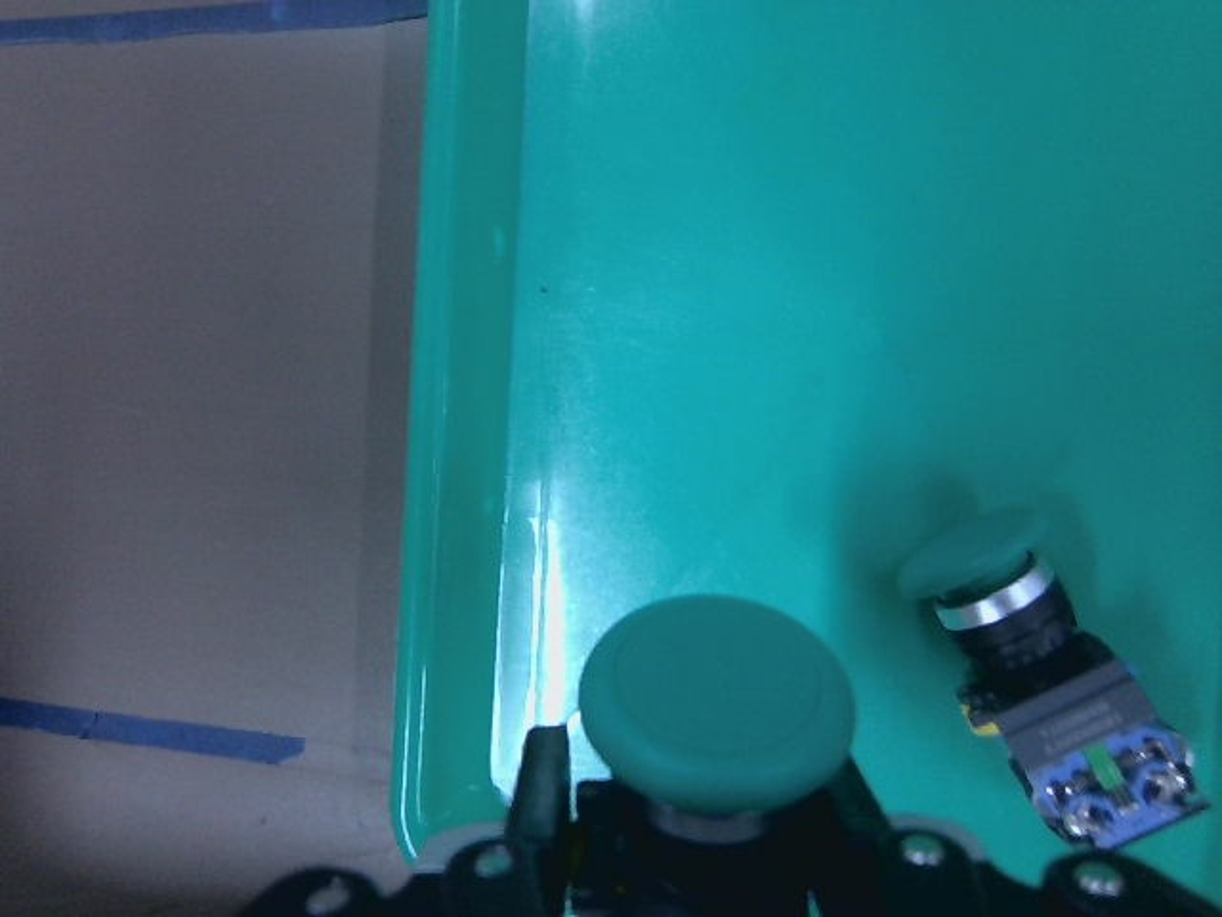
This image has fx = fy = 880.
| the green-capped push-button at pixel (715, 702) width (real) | 41 millimeters. |
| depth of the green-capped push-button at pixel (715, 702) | 132 millimeters. |
